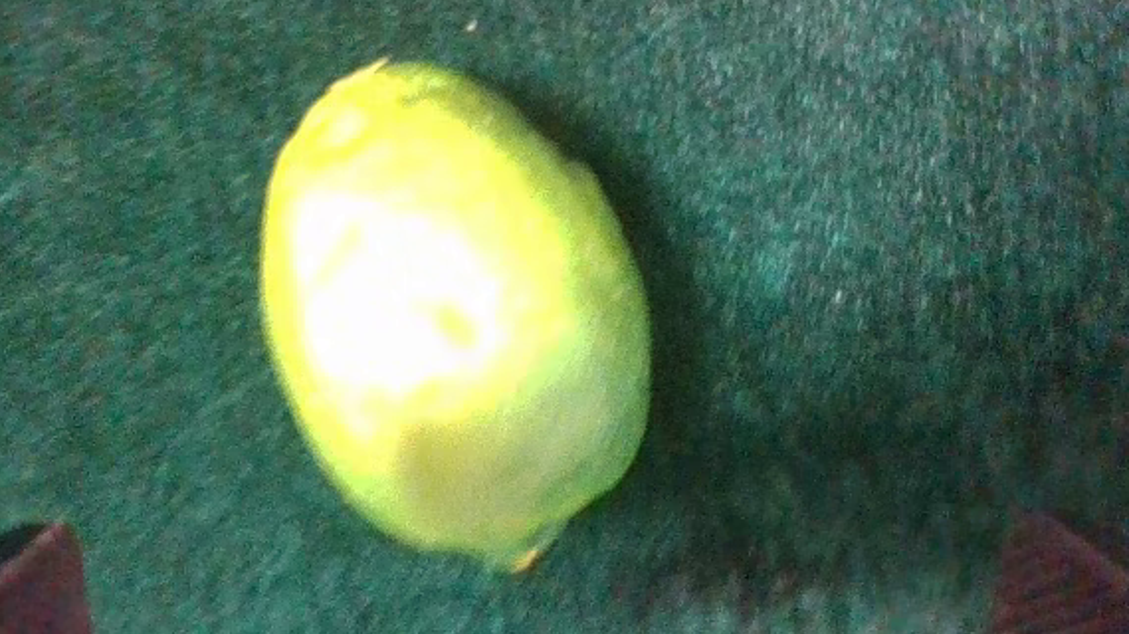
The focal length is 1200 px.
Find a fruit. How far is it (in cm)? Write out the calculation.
Location: (458, 316)
Edge pixels: (283, 151), (615, 483)
Size in the image = √((615 − 283)² + (483 − 151)²) = 470 px
Real size ≈ 7.8 cm
Depth = focal length × real size / size in the image = 1200 × 7.8 / 470 = 19.9 cm
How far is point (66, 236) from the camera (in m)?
0.24
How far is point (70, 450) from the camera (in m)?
0.24
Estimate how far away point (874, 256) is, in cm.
24.0
